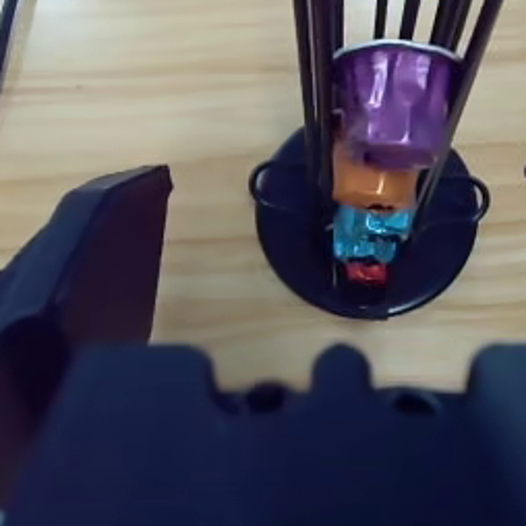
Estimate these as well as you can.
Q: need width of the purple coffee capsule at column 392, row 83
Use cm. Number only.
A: 2.7
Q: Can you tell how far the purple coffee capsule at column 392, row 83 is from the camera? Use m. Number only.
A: 0.146
